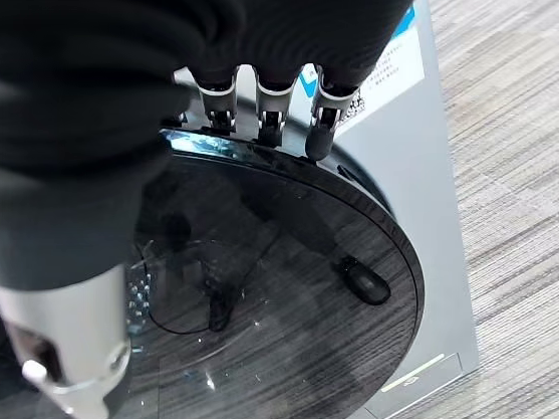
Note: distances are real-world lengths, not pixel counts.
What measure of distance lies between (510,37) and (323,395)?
1.174 meters

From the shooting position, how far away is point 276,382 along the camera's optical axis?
0.287 meters

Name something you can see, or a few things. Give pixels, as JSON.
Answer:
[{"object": "door", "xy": [280, 267]}]

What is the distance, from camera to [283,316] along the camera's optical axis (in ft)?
0.788

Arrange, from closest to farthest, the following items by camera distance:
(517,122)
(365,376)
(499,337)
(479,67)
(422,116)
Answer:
(422,116) < (365,376) < (499,337) < (517,122) < (479,67)

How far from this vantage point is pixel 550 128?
741 millimetres

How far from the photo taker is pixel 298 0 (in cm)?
6.6

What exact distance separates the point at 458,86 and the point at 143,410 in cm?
108.4

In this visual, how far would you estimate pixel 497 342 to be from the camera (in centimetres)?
52.6

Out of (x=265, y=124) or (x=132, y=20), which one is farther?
(x=265, y=124)

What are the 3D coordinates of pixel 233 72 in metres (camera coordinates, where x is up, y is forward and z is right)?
(0.055, 0.129, -0.019)

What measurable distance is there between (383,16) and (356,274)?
0.540 ft

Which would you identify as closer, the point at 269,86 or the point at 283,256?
the point at 269,86

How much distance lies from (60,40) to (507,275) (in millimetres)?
704

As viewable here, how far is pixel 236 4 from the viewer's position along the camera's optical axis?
62 millimetres

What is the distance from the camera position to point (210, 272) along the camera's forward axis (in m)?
0.206

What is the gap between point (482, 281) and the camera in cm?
59.6

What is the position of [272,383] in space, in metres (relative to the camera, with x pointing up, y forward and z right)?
(-0.160, 0.287, -0.007)
